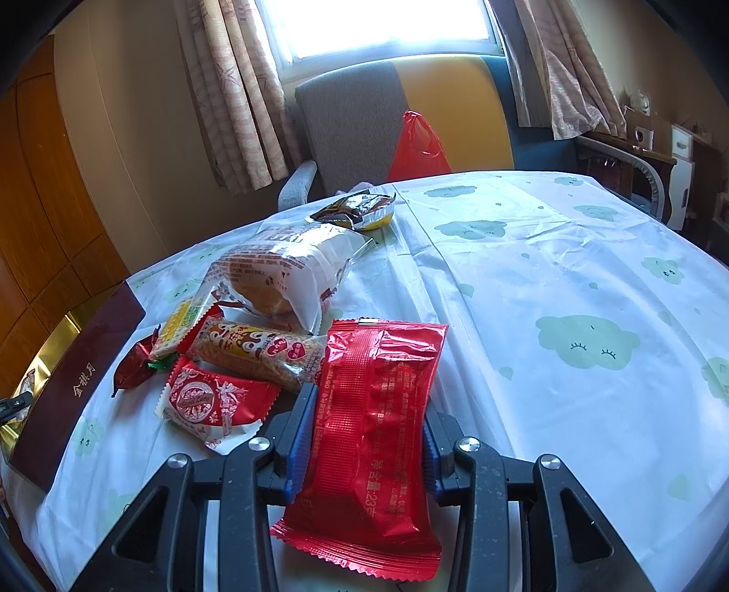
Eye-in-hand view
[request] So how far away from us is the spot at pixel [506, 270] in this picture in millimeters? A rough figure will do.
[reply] 181 mm
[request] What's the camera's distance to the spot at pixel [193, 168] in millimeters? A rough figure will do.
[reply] 1062 mm
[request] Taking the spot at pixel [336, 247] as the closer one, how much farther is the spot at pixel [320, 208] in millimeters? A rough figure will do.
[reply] 195 mm
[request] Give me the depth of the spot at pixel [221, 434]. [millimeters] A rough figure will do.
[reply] 120 mm
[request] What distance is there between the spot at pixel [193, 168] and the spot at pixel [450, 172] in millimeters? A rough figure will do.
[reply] 1229 mm
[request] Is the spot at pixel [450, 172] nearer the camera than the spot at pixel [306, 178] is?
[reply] yep
